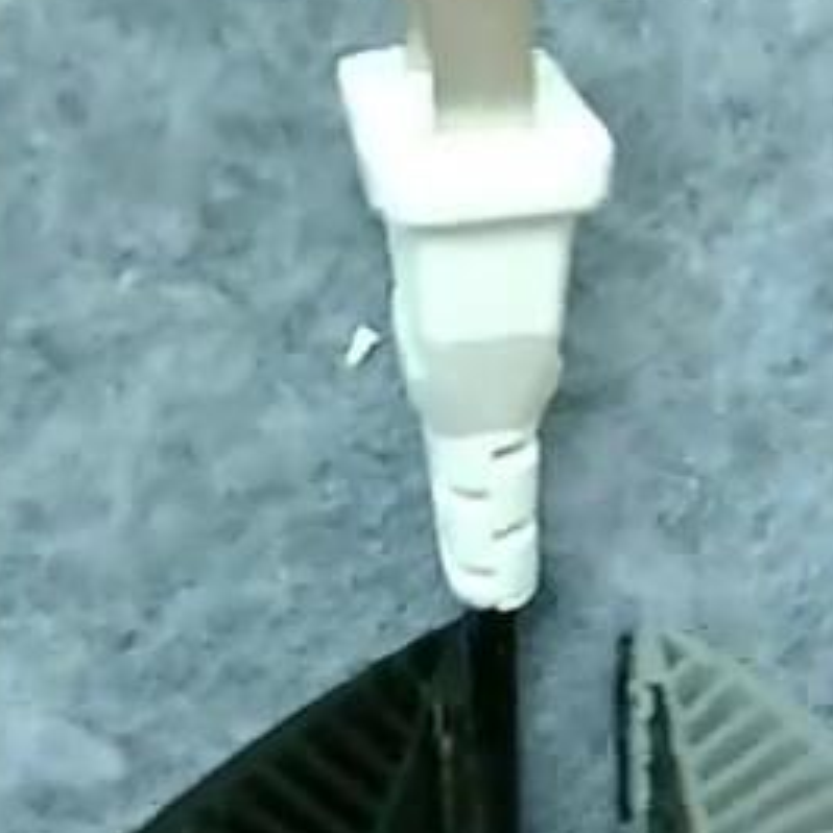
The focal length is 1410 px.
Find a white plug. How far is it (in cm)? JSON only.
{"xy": [483, 155], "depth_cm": 8.3}
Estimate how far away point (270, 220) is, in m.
0.10
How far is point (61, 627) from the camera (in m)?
0.12
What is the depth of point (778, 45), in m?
0.10
